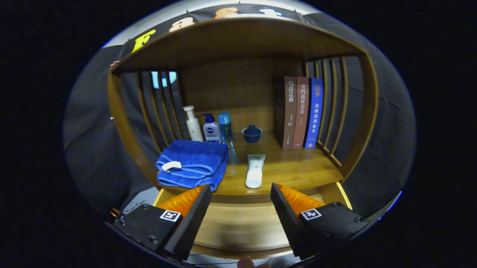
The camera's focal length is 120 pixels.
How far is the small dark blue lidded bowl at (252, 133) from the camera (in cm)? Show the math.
Physical size ~ 7.3 cm
Edge pixels: (244, 139), (260, 128)
Size in pixels = sqrt((260 - 244)**2 + (139 - 128)**2) = 19 px
Distance from the camera = focal length * physical size / size in pixels = 120 * 7.3 / 19 = 46.1 cm
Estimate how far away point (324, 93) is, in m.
0.295
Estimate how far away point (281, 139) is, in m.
0.406
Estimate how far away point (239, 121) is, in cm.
52.4
